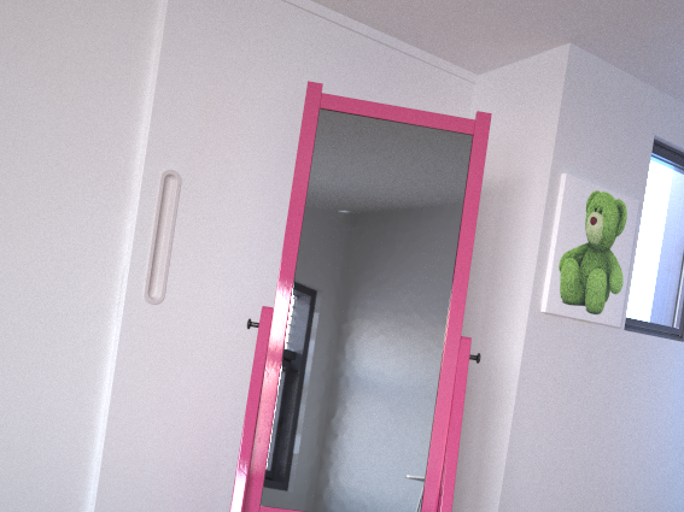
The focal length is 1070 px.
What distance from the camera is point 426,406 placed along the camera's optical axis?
2.73 m

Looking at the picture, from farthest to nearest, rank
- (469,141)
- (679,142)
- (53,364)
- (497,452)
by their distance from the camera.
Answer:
(679,142), (497,452), (469,141), (53,364)

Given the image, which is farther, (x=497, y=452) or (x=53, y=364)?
(x=497, y=452)

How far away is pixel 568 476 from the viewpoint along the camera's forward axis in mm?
3508

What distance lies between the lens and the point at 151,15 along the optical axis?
279 centimetres

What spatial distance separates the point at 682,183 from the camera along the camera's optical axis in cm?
399

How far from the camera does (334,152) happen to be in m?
2.82

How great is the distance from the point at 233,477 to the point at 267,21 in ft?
4.17

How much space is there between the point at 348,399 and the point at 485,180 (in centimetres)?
110

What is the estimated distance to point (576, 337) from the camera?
11.4ft

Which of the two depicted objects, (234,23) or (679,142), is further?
(679,142)

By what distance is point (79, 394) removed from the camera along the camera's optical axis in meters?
2.70

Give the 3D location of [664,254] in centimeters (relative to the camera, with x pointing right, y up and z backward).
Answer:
(120, 1, -394)

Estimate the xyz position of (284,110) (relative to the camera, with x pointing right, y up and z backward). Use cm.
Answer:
(-16, 41, -307)

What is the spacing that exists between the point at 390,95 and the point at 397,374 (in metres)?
1.00

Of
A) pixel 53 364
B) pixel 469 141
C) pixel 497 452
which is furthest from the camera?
pixel 497 452

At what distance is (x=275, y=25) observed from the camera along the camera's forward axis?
119 inches

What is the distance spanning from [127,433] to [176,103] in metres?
0.86

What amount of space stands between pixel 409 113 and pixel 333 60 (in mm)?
442

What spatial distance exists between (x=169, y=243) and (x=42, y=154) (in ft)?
1.29

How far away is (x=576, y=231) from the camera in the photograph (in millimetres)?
3409

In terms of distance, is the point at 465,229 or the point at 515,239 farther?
the point at 515,239

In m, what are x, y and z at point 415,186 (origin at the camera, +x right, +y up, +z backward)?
(0.19, 0.18, -2.82)
